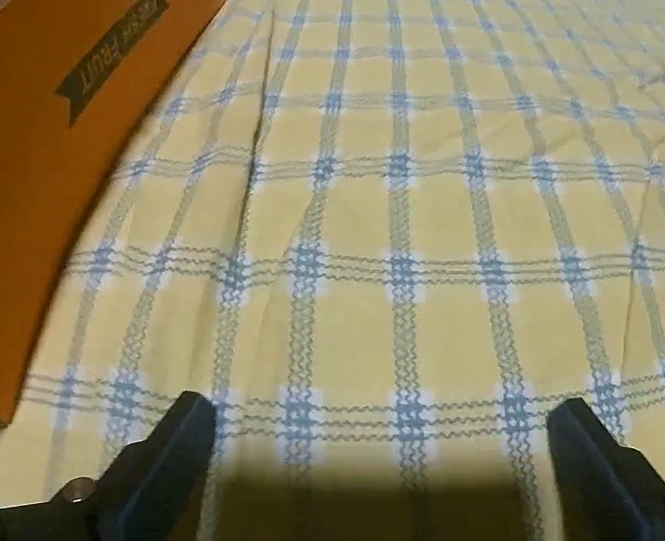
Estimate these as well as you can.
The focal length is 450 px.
Input: So how far away from us is pixel (x=533, y=351) in this picture, in cm? Return JSON.
Output: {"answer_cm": 12.2}
Input: Please report the distance between the lens and pixel (x=370, y=223). Measure in cm. Return JSON.
Output: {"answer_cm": 15.1}
Input: Distance of pixel (x=330, y=249) from camera < 20 centimetres? Return JSON.
Output: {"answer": true}
Input: please estimate depth for pixel (x=558, y=347)
Measure in cm. Return JSON.
Output: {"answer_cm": 12.1}
Input: Could you estimate how much farther pixel (x=96, y=175) is from the camera than pixel (x=615, y=417), in cm? Return JSON.
Output: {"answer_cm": 5.6}
Input: Has pixel (x=333, y=269) got more than 30 centimetres of space between it and the camera? Return JSON.
Output: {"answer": false}
Input: What is the distance between pixel (x=558, y=347) and pixel (x=533, y=351), measured point to point, in cm? Return JSON.
Output: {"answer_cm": 0.9}
